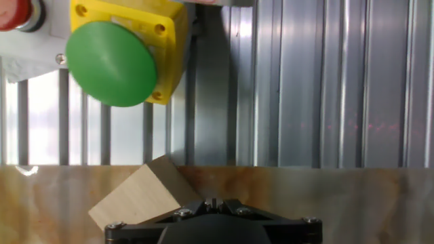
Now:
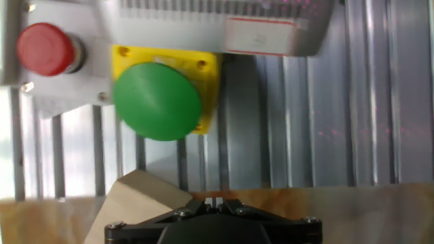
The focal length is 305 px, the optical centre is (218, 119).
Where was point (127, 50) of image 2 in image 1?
[85, 10]
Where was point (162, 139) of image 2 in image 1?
[118, 105]
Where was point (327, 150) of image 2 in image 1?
[295, 131]
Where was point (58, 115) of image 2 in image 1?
[25, 80]
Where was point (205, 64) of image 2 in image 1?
[163, 29]
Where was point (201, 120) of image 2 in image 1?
[161, 90]
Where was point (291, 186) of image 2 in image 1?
[256, 164]
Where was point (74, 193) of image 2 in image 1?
[37, 161]
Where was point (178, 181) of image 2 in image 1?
[143, 154]
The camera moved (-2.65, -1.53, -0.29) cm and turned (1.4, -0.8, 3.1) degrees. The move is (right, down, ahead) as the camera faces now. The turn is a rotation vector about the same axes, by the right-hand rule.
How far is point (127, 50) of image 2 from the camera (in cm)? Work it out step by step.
In image 1: (85, 10)
Lens distortion: small
With the camera's turn undone = (85, 10) rotated by (-1.4, 0.8, -3.1) degrees = (86, 26)
Disparity in x = 86 - 127 = -41 px
Pixels from centre = 86 - 218 = -132 px
Depth = (focal length * move right - pixels from centre * move ahead) / disparity = (305 * (-2.65) - (-132) * (-0.29)) / (-41) = (-808.25 - 38.28) / (-41) = -846.53 / (-41) = 20.6 cm
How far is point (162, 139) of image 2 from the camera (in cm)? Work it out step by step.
In image 1: (118, 105)
Lens distortion: small
With the camera's turn undone = (118, 105) rotated by (-1.4, 0.8, -3.1) degrees = (122, 118)
Disparity in x = 122 - 162 = -40 px
Pixels from centre = 122 - 218 = -96 px
Depth = (focal length * move right - pixels from centre * move ahead) / disparity = (305 * (-2.65) - (-96) * (-0.29)) / (-40) = (-808.25 - 27.84) / (-40) = -836.09 / (-40) = 20.9 cm
